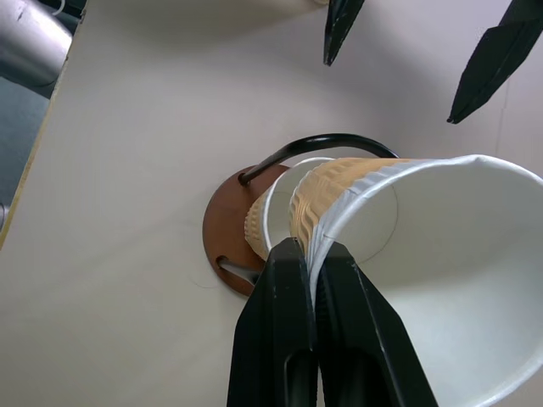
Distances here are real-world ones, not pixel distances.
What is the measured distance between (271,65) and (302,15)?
2.28 inches

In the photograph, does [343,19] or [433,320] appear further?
[343,19]

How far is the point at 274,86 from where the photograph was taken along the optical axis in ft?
0.922

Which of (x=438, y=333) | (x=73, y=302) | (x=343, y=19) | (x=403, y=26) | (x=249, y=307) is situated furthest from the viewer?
(x=403, y=26)

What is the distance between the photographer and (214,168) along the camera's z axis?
26.1 centimetres

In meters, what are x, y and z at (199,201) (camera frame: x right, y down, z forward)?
(-0.051, -0.001, 0.255)

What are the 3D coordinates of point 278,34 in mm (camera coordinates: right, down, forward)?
(10, -144, 284)

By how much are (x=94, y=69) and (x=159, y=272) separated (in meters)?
0.151

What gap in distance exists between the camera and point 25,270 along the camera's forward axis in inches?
8.56

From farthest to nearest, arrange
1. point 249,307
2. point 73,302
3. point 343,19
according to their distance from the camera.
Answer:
point 73,302 > point 343,19 > point 249,307

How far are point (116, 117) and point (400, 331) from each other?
236 mm

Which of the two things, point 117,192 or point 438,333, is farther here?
point 117,192

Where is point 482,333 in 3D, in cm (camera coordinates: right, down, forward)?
(6.1, 3.7, 9.4)

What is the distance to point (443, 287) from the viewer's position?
11.1 cm

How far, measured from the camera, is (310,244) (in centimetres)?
7.5

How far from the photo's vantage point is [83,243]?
229 mm

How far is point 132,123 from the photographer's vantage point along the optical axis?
0.242 metres

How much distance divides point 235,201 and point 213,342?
108 mm

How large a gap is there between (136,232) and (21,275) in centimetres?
7.5

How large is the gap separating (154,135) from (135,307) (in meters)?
0.125

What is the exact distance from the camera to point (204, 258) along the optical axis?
0.254 m

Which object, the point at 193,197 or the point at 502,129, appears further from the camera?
the point at 502,129

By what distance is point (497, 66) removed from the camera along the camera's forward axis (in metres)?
0.167
